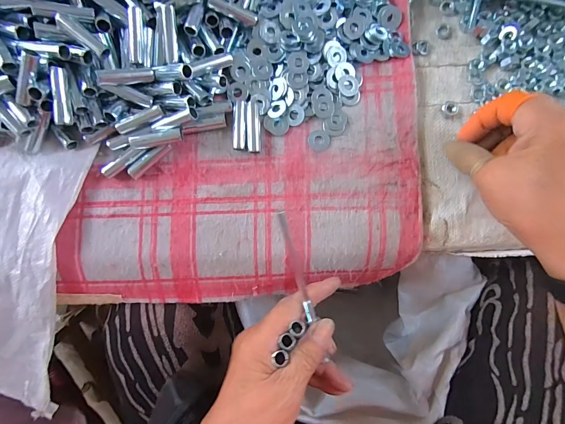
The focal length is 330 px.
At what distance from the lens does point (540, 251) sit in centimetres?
23.1

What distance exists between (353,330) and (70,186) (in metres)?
0.497

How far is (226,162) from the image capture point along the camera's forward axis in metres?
0.296

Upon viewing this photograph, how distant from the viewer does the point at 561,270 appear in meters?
0.223

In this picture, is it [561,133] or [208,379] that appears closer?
[561,133]

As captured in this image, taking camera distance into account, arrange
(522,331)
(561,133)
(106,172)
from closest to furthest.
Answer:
(561,133), (106,172), (522,331)

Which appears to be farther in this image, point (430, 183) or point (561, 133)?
point (430, 183)

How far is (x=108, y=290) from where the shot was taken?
0.970ft

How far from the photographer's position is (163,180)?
11.60 inches

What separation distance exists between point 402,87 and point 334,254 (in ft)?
0.523

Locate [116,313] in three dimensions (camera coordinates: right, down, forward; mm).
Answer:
(-153, 93, 308)

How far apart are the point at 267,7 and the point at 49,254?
281mm

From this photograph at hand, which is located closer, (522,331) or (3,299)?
(3,299)

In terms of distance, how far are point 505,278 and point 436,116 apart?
191 millimetres

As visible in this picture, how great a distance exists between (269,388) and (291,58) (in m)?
0.262

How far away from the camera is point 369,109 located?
0.297m

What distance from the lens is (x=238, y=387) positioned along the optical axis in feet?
0.794

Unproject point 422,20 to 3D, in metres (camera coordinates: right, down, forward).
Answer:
(0.129, -0.177, 0.309)

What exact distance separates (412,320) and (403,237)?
0.660ft

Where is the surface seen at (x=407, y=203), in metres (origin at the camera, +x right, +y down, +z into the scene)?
(0.107, -0.007, 0.287)

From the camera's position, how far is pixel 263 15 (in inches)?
11.37

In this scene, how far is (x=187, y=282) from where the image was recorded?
0.295 meters

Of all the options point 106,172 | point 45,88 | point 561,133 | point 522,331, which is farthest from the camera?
point 522,331
